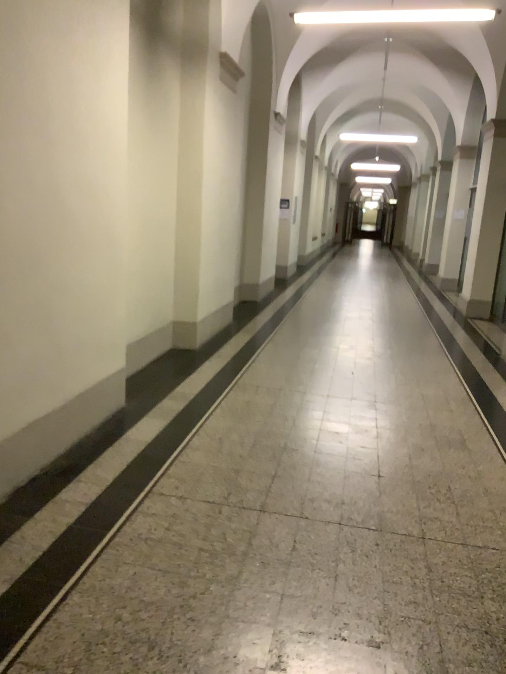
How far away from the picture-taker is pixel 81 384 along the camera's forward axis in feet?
11.7

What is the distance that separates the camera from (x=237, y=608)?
218cm

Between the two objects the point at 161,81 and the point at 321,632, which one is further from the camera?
the point at 161,81

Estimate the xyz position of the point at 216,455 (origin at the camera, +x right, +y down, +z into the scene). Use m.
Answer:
(-0.22, 0.79, 3.52)

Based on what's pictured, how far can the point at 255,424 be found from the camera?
13.3ft

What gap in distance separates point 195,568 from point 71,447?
1.39 metres

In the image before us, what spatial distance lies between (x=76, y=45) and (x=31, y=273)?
1.30 meters

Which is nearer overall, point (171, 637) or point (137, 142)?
point (171, 637)

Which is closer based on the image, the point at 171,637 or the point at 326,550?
the point at 171,637

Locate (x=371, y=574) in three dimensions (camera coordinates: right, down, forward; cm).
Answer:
(52, 106, 244)

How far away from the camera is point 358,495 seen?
123 inches

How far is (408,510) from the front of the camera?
299 cm

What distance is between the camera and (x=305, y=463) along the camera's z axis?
3.48 meters

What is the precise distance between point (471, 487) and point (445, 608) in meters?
1.15

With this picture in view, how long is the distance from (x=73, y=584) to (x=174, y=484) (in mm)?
928

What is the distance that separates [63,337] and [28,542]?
1.18 meters

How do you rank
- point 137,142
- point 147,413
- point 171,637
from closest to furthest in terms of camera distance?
point 171,637 → point 147,413 → point 137,142

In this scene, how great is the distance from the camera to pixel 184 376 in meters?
4.99

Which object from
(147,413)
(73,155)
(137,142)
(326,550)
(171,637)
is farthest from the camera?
(137,142)

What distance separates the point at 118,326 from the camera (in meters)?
4.10

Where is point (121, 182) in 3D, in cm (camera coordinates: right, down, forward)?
(-91, -103, 392)

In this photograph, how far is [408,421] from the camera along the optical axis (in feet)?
14.0

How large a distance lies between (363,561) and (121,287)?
264 cm
